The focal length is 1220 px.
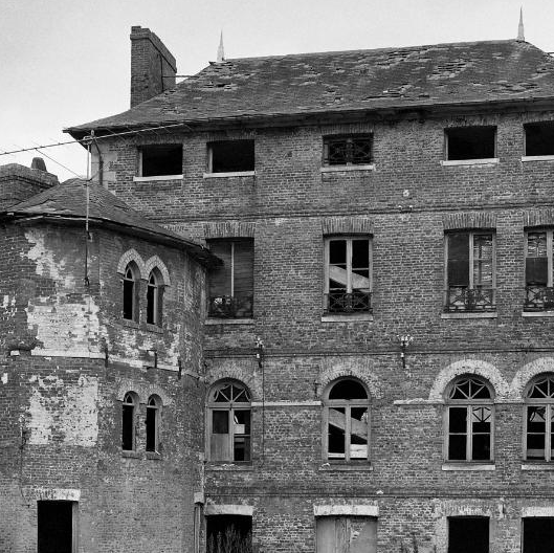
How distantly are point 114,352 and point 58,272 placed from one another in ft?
6.25

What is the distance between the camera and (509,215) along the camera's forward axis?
25478 millimetres

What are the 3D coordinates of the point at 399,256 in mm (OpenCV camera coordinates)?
(2605, -434, 25834)

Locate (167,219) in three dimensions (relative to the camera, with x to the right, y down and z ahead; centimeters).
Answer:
(-242, -126, 2694)

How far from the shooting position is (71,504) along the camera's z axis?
2437 cm

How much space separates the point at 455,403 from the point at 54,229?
8.93m

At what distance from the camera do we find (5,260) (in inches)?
947

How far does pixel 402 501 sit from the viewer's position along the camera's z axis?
82.5 ft

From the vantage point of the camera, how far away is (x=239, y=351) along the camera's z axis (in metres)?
26.4

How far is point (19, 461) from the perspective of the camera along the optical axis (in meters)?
23.2

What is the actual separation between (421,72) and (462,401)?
7.71 m

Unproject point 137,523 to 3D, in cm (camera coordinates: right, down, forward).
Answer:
(-275, 486, 2389)

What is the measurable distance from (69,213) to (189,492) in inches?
249

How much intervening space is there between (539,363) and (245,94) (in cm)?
916

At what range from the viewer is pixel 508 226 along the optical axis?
83.5 feet

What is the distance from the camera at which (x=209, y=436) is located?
2658 centimetres

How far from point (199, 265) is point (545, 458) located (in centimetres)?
844

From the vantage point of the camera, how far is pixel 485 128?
26041 mm
